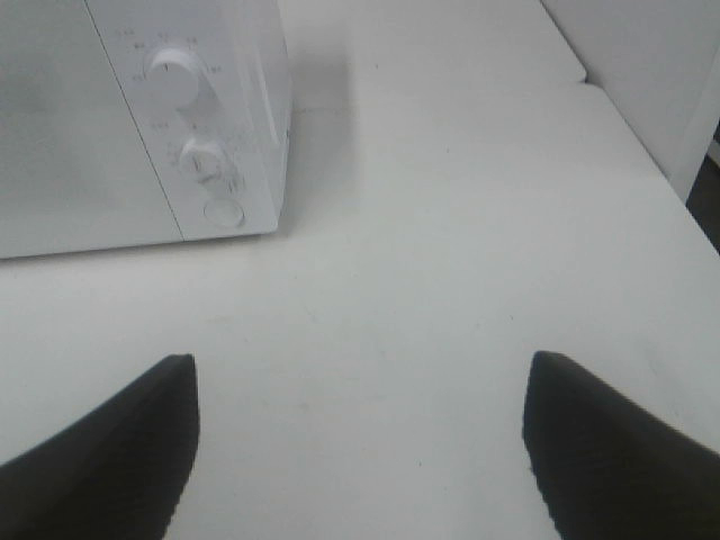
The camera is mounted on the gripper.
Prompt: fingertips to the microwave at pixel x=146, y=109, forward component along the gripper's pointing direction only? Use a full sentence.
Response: The approach depth from the fingertips to the microwave at pixel x=146, y=109 is about 36.0 cm.

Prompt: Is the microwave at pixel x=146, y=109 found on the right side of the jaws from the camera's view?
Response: no

